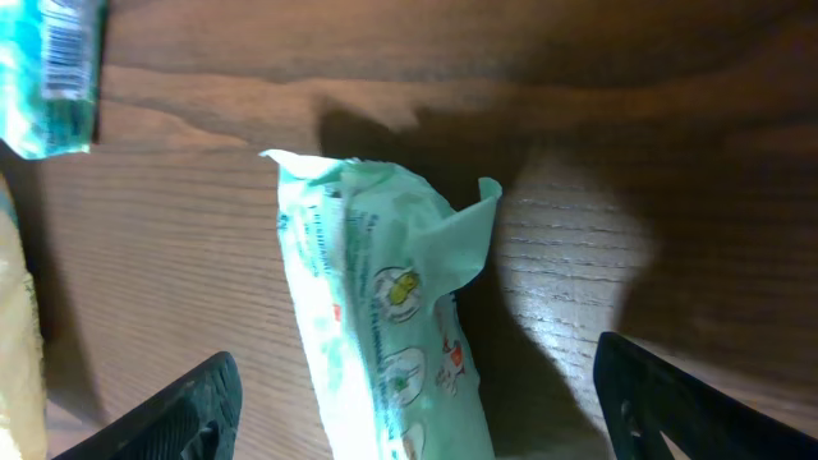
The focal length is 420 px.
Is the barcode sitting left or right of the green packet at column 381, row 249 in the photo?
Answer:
left
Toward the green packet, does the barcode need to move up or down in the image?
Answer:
down
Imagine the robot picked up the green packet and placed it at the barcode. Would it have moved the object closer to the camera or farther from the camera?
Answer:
farther
